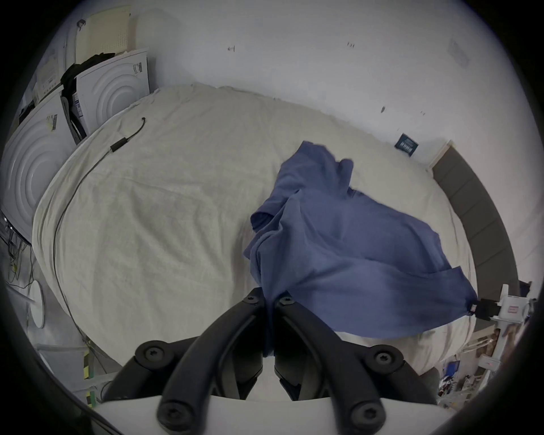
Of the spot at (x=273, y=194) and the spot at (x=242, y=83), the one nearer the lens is the spot at (x=273, y=194).
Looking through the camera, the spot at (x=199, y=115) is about 45.3 cm away.
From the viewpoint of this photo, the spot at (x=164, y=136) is 36.3 cm away.
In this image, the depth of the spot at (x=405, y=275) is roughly 26.7 cm.
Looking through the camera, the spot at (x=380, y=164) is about 53.8 cm away.
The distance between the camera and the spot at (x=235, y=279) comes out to 22.3 cm.
